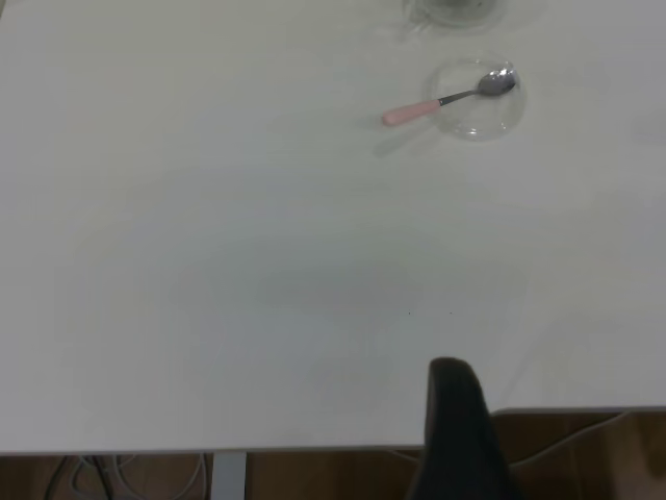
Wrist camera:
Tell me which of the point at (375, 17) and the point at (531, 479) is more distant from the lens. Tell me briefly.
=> The point at (531, 479).
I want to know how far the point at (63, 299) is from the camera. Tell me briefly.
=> It's roughly 49.2 centimetres from the lens.
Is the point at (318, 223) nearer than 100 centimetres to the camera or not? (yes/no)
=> yes
